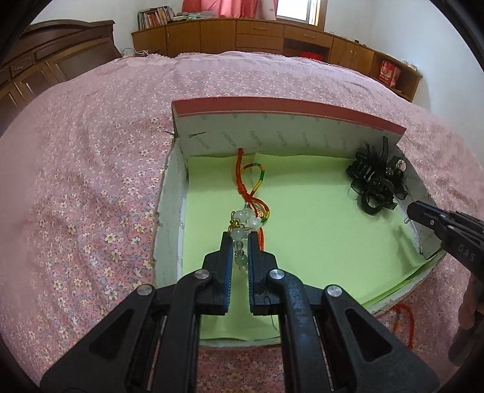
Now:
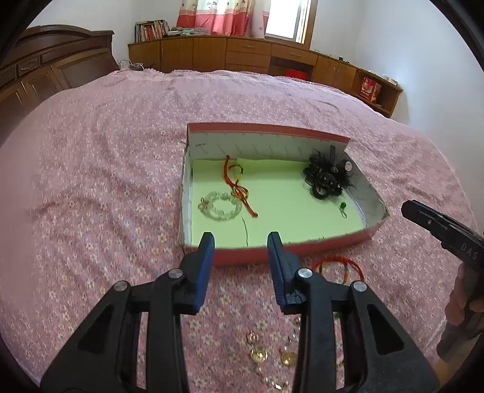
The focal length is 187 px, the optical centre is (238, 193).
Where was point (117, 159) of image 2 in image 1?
[97, 158]
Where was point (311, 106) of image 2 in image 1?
[340, 86]
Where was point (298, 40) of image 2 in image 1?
[311, 22]
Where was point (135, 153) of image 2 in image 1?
[118, 149]
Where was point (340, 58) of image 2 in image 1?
[356, 41]
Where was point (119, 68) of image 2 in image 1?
[121, 56]
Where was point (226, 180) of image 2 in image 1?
[239, 186]
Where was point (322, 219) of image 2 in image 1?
[374, 246]
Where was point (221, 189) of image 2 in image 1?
[229, 203]
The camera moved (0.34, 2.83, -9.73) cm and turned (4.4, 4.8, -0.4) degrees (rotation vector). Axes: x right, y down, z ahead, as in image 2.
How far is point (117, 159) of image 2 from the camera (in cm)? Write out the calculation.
Same point in image 1: (97, 158)
Lens distortion: too large to triangulate
Depth by eye ≈ 29.6 cm
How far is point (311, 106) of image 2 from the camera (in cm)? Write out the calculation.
Same point in image 1: (340, 86)
Lens distortion: too large to triangulate
Depth by eye ≈ 50.0 cm
